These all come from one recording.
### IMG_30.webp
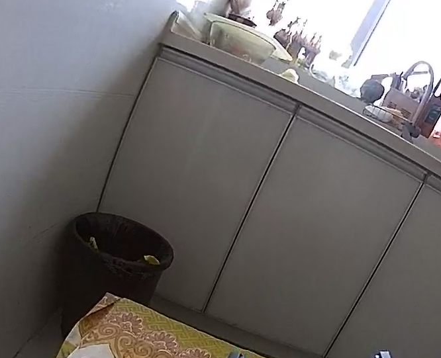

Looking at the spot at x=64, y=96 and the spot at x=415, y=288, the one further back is the spot at x=415, y=288.
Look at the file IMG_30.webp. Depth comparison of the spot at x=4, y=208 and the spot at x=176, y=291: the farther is the spot at x=176, y=291.
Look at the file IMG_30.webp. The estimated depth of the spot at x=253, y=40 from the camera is 46 inches.
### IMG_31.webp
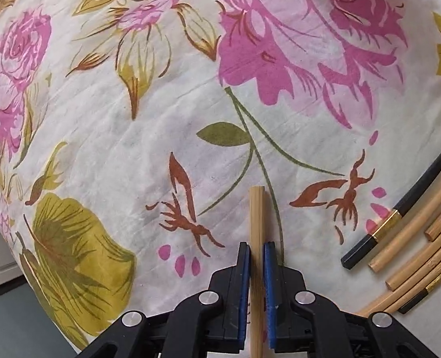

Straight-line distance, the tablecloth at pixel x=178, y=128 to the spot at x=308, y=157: 3 inches.
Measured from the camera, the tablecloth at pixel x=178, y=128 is 5 inches away.
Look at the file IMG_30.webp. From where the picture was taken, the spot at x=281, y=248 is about 43 inches away.
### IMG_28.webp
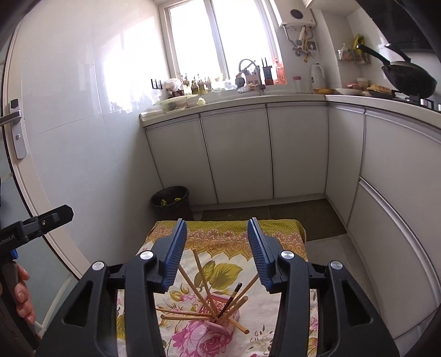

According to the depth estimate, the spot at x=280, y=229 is 23 inches from the camera.
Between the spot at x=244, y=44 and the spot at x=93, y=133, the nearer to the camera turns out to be the spot at x=93, y=133.
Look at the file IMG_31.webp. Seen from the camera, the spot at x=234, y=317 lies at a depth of 3 inches.
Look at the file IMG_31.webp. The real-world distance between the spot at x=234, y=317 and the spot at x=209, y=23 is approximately 6 inches.
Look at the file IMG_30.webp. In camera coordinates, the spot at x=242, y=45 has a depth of 46 inches.
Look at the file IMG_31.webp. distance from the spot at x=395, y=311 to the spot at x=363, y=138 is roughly 4 inches
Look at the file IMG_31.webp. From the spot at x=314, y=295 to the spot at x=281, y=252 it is 2 inches.
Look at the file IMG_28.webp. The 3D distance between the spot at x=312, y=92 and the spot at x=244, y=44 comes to 31 inches.
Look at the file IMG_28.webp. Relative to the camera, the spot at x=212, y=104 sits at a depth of 36 inches.
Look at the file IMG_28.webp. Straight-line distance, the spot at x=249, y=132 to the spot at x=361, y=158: 25 inches.
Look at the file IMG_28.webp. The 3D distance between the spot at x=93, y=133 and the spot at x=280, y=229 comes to 36 inches.
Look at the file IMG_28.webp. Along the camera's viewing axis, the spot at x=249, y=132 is 38 inches out.
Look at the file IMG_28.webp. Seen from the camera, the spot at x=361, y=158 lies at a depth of 22 inches.
